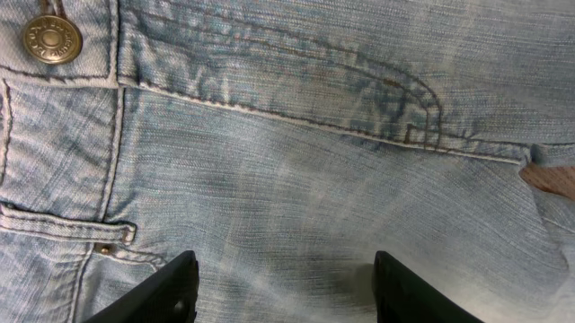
What's the left-right, up-down, front-back correction to get the jaws on the denim at pixel column 282, row 135 in centimetres? No need to be exact.
=> Estimate: 0 centimetres to the left, 0 centimetres up and 11 centimetres forward.
